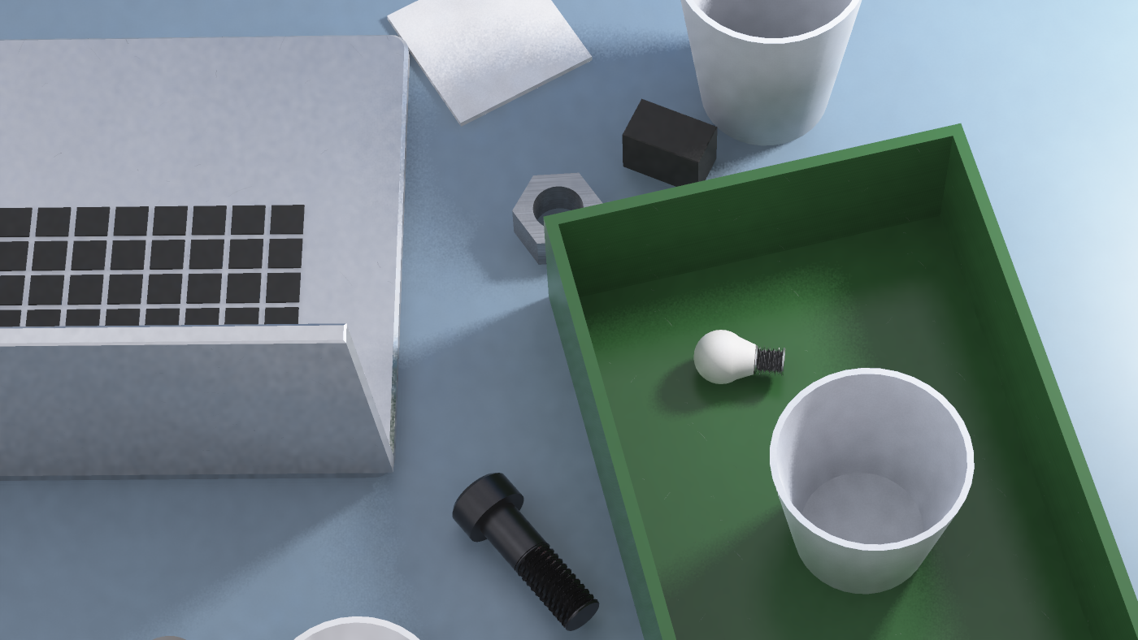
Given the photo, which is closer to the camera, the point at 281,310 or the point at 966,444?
the point at 966,444

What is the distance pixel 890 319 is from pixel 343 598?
0.958 ft

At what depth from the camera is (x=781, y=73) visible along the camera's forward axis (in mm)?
1386

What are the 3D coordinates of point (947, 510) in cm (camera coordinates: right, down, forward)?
(16.6, 8.4, 130.0)

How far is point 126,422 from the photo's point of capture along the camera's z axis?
127.8 centimetres

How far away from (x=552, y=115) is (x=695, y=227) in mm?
123

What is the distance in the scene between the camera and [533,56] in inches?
58.46

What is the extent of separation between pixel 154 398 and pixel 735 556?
0.929ft

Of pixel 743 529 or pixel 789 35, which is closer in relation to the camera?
pixel 743 529

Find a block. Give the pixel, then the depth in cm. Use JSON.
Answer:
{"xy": [669, 144], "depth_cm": 142.6}

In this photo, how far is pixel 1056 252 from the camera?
4.676 feet

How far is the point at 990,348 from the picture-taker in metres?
1.393

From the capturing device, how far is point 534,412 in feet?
4.564

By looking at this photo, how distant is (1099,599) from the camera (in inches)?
51.03

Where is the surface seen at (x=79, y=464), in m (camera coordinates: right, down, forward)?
(-0.224, 0.066, 1.351)

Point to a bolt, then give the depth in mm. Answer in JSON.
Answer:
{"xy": [523, 547], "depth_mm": 1330}

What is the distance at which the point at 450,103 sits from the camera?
1.472m

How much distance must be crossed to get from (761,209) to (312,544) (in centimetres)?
26.1

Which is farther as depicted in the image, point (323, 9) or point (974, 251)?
point (323, 9)
